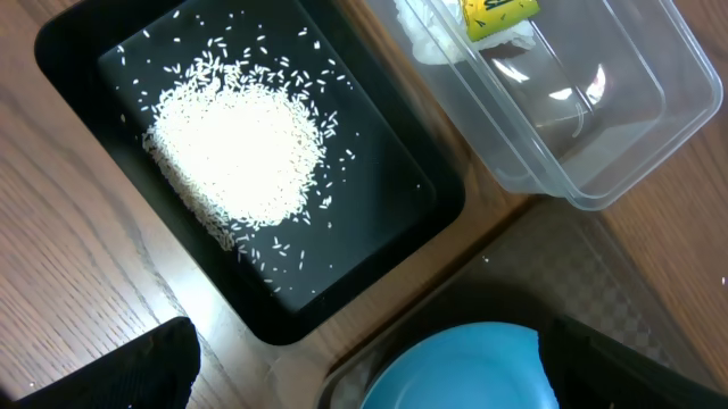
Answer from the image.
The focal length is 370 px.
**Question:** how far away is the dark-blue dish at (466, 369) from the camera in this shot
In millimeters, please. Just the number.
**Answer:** 313

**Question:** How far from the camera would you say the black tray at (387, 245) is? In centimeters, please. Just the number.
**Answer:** 30.6

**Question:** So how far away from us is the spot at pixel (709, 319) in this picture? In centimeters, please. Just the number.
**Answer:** 35.0

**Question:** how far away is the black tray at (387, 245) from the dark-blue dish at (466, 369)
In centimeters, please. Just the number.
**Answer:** 12.7

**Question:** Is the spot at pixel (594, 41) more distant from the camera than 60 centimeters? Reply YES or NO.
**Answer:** NO

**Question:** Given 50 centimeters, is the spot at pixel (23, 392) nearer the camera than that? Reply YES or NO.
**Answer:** YES

